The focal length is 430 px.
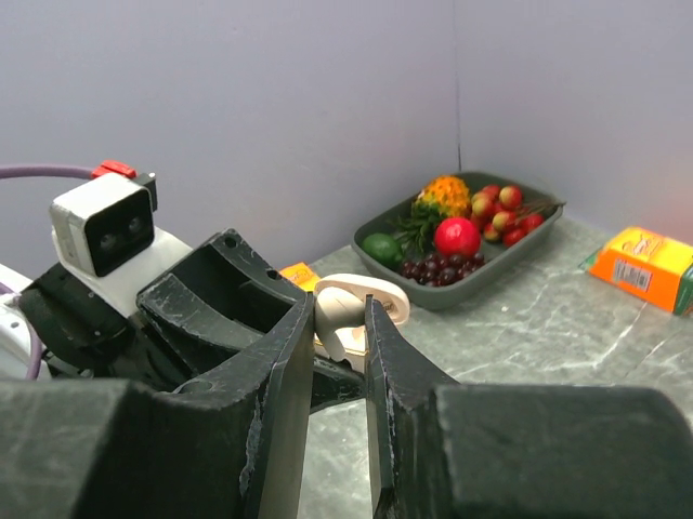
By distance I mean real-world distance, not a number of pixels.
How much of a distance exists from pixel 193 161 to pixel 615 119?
26.27 inches

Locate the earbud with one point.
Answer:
[338, 315]

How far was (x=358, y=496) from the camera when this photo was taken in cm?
47.3

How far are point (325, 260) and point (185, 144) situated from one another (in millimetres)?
330

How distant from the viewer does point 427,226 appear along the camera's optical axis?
76.9cm

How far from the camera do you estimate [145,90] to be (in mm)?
593

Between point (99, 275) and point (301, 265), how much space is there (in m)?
0.540

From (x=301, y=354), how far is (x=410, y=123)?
0.830 m

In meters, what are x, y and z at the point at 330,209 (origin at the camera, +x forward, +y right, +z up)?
(0.851, -0.047, 0.096)

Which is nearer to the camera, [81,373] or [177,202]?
[81,373]

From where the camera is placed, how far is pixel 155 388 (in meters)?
0.278

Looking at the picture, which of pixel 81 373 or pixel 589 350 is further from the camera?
pixel 589 350

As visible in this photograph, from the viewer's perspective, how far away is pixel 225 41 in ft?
2.038

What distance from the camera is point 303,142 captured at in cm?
75.8

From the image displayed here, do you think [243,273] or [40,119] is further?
[40,119]

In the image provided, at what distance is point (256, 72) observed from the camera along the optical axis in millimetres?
663

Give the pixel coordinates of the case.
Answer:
(344, 283)

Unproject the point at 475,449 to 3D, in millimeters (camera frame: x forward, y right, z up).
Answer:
(30, 9, -14)

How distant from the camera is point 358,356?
20.5 cm
